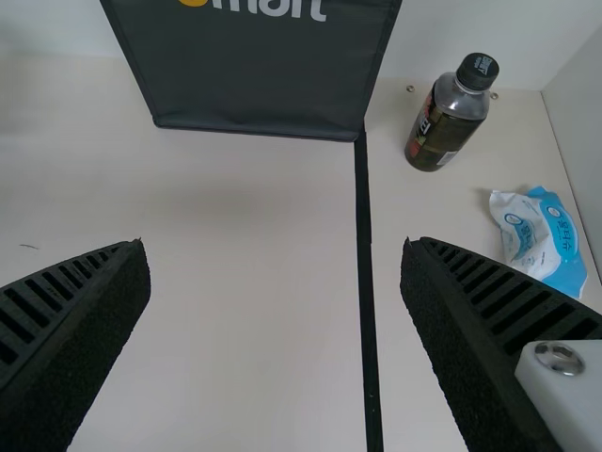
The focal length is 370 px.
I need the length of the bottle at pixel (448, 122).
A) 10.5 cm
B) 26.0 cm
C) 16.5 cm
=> C) 16.5 cm
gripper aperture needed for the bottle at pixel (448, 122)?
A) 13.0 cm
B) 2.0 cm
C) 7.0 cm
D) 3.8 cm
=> C) 7.0 cm
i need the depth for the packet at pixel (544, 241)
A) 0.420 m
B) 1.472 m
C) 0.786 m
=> A) 0.420 m
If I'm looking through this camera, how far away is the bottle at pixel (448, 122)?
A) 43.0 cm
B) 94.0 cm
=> A) 43.0 cm
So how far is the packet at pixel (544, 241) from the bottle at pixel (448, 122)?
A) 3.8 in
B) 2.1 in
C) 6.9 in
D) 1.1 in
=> C) 6.9 in
